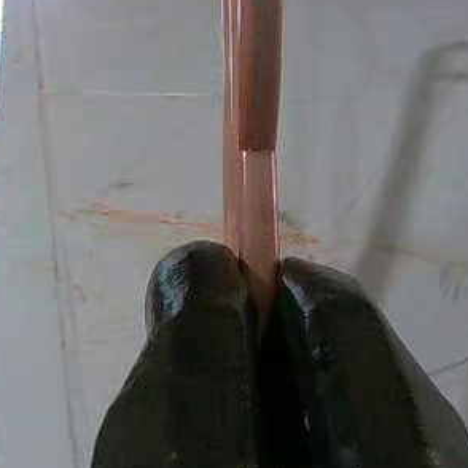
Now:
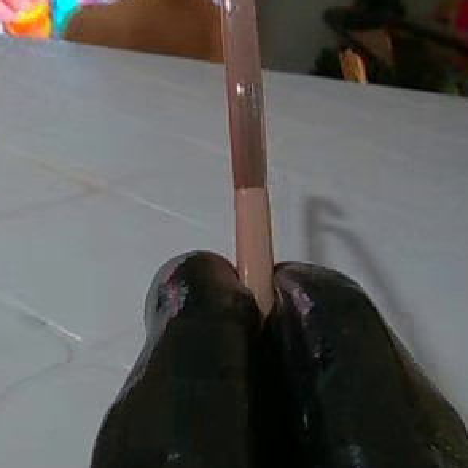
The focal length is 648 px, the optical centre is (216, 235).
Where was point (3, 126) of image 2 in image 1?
[50, 23]
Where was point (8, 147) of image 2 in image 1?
[63, 33]
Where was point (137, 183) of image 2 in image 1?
[168, 18]
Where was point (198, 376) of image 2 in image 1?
on the gripper
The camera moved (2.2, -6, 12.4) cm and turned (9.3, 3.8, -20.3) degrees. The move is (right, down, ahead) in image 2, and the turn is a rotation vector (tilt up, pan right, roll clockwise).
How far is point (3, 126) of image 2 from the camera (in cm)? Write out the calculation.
Match in image 1: (50, 23)
Lens distortion: small
With the camera's turn undone = (50, 23) rotated by (-9.3, -3.8, 20.3) degrees = (77, 80)
Shift in x = 77 − 3 = 74 px
Pixels from centre = 77 − 216 = -139 px
Depth = (focal length × move right − pixels from centre × move ahead) ÷ shift = (648 × 2.2 − (-139) × 12.4) ÷ 74 = (1425.6 − (-1723.6)) ÷ 74 = 3149.2 ÷ 74 = 42.6 cm
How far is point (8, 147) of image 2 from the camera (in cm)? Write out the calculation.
Match in image 1: (63, 33)
Lens distortion: small
With the camera's turn undone = (63, 33) rotated by (-9.3, -3.8, 20.3) degrees = (85, 94)
Shift in x = 85 − 8 = 77 px
Pixels from centre = 85 − 216 = -131 px
Depth = (focal length × move right − pixels from centre × move ahead) ÷ shift = (648 × 2.2 − (-131) × 12.4) ÷ 77 = (1425.6 − (-1624.4)) ÷ 77 = 3050 ÷ 77 = 39.6 cm
